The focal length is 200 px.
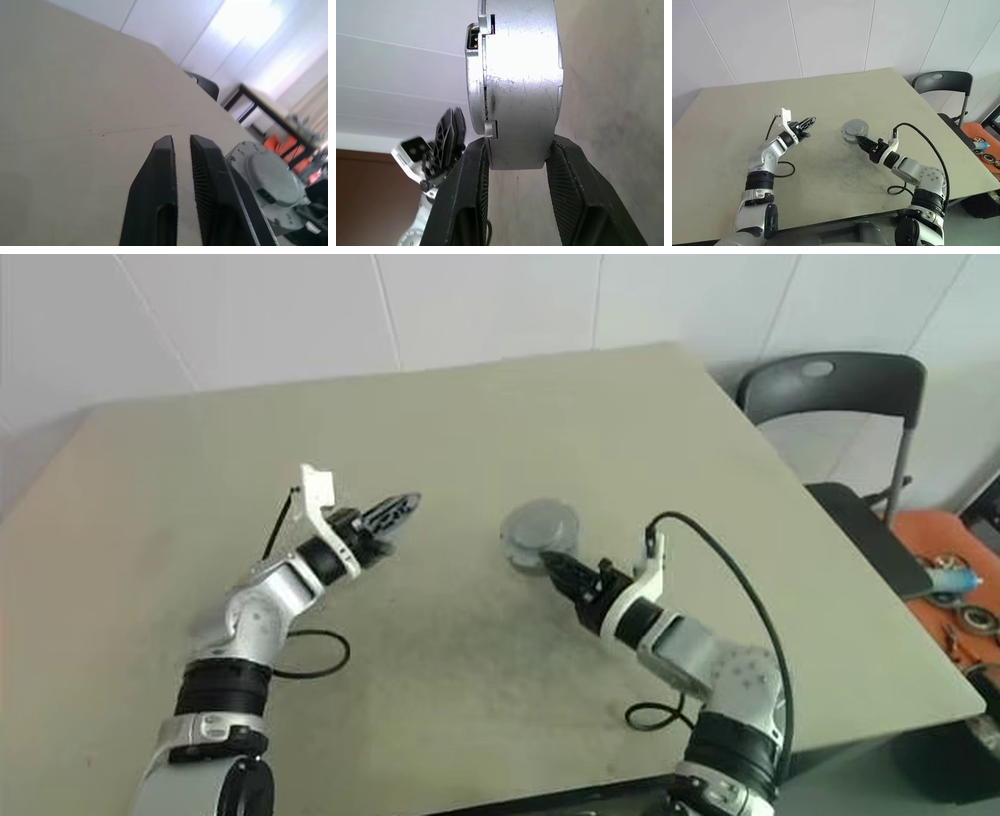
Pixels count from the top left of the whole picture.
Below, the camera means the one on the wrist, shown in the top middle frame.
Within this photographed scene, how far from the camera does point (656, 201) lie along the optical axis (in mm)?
101

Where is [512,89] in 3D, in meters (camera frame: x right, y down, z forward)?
(0.005, -0.012, 0.074)

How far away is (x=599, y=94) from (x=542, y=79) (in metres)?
0.10

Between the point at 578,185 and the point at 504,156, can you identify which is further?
the point at 504,156

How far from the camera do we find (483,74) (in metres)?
0.07

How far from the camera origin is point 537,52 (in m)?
0.08

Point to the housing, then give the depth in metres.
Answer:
(523,77), 0.075 metres

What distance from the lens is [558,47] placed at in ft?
0.25

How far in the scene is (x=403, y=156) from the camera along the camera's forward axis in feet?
0.98

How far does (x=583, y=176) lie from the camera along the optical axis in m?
0.07

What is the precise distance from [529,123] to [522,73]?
1.9 centimetres

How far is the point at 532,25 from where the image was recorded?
0.08m

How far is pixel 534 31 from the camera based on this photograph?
77 millimetres

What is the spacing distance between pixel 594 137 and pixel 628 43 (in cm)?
6.8

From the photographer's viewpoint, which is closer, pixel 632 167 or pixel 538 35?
pixel 538 35

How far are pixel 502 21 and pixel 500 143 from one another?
0.05 m

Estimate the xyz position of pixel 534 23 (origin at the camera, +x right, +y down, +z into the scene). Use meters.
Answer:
(0.014, -0.039, 0.078)

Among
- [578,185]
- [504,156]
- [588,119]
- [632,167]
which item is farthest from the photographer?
[588,119]
